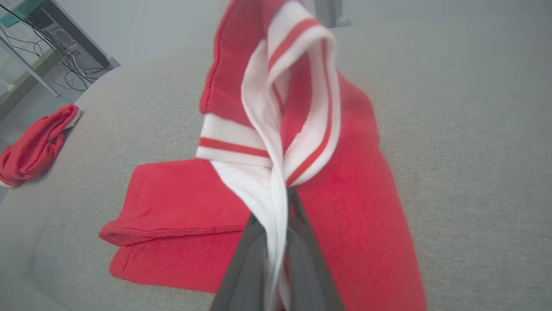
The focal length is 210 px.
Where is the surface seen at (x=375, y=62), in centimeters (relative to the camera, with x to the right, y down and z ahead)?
(12.2, -13.6, 25.8)

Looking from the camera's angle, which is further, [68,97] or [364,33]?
[68,97]

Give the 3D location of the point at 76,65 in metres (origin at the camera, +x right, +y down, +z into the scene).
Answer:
(-1.435, -0.773, 1.468)

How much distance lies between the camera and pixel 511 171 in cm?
16.1

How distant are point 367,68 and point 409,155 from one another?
0.426 ft

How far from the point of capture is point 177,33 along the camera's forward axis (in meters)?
0.730

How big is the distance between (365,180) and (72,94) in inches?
84.57

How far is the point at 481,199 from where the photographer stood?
16.0cm

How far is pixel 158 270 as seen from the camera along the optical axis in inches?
8.01

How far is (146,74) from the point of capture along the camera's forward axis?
0.425m

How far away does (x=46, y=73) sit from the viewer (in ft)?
6.067

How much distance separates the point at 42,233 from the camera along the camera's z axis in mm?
296

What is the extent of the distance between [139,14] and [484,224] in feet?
3.317

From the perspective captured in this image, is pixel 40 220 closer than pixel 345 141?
No

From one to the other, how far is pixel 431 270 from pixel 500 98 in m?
0.179

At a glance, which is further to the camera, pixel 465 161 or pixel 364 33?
pixel 364 33

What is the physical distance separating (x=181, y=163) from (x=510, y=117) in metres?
0.327

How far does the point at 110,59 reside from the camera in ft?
3.103

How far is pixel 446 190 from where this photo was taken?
16.9 centimetres

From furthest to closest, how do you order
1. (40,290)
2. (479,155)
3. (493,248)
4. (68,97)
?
(68,97) > (40,290) > (479,155) > (493,248)

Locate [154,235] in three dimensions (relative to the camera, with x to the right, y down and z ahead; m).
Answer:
(-0.116, 0.059, 0.202)

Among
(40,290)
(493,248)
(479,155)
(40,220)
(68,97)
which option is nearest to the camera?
(493,248)

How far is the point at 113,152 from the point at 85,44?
66.71 inches
